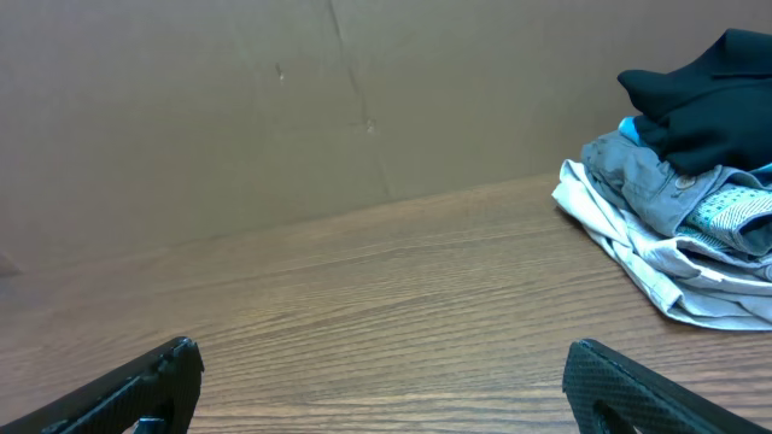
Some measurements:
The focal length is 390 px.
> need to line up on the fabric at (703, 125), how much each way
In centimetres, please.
26.8 right, 0.5 up
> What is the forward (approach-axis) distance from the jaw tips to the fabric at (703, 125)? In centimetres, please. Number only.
25.7
